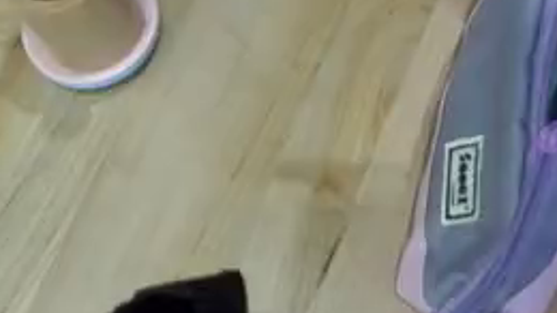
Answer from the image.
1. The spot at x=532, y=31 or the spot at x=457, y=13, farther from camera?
The more distant is the spot at x=457, y=13.
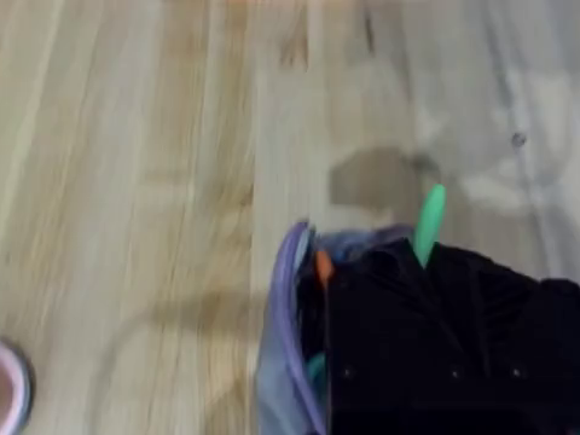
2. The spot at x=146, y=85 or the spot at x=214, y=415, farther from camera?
The more distant is the spot at x=146, y=85.
